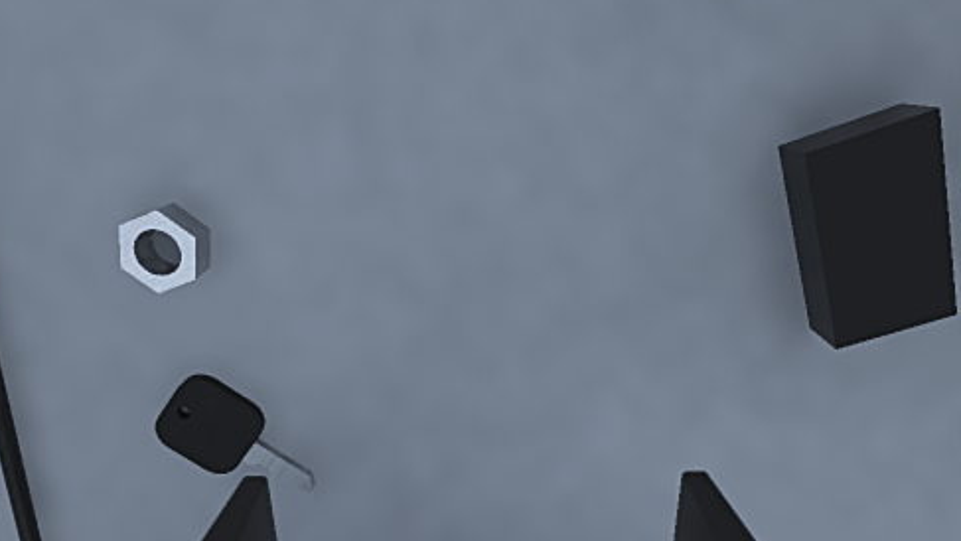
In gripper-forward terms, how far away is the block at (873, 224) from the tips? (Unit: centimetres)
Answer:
Around 6.2 cm forward.
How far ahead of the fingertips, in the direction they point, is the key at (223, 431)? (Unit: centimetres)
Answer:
Roughly 7.8 cm.
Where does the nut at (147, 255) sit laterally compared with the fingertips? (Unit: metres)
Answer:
Roughly 0.086 m to the left for the nut at (147, 255).
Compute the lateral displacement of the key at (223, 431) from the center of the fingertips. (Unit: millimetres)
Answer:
Best guess: 74 mm to the left.
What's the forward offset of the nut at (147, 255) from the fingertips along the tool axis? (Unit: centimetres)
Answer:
Around 7.6 cm forward.
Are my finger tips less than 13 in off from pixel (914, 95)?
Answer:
Yes.
